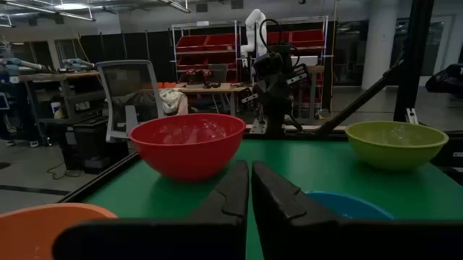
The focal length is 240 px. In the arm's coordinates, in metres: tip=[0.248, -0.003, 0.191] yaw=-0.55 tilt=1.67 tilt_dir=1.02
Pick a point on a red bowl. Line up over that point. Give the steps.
Red bowl: pixel (203, 144)
Going straight down, the gripper lands: below the image
Error right in the image ≈ -0.067 m
Error up in the image ≈ 0.301 m
Image right, in the arm's axes = (cos(yaw), sin(yaw)) = (cos(-0.55), sin(-0.55)) = (0.853, -0.523)
Image up, in the arm's axes = (-sin(yaw), cos(yaw)) = (0.523, 0.853)
Move = error right * image right + error up * image up = -0.067 * (0.853, -0.523) + 0.301 * (0.523, 0.853) = (0.100, 0.292) m
Goal = tip + move = (0.248, -0.003) + (0.100, 0.292) = (0.348, 0.289) m
Distance to move = sqrt(0.100^2 + 0.292^2) = 0.309 m
Lined up before the move (within 0.02 m)? 0.309 >= 0.02, so no
